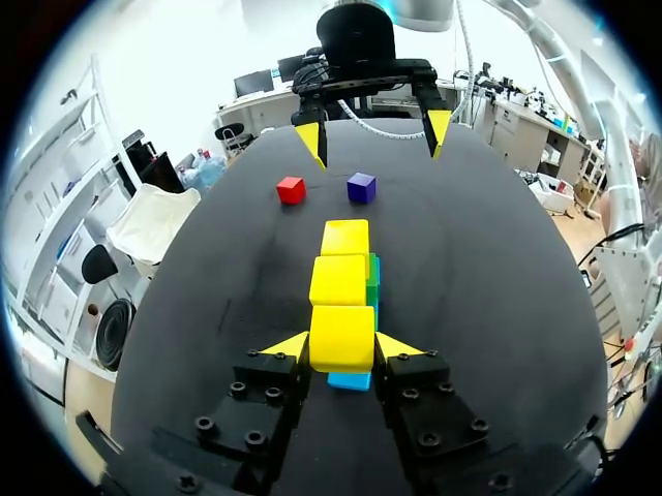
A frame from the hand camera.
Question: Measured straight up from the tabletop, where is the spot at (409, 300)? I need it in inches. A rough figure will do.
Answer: It's 0 inches up.

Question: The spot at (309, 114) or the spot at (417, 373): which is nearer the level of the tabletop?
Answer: The spot at (417, 373) is lower.

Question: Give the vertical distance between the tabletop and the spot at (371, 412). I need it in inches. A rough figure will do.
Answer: Its height is 0 inches.

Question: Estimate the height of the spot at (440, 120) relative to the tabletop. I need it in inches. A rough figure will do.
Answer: It's 6 inches up.

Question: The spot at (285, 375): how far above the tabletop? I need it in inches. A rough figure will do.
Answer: It's 5 inches up.

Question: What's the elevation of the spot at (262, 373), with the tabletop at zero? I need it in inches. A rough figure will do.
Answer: It's 5 inches up.

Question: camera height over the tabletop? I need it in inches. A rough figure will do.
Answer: It's 8 inches up.

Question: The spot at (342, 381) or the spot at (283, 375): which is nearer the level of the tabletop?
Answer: The spot at (342, 381) is lower.

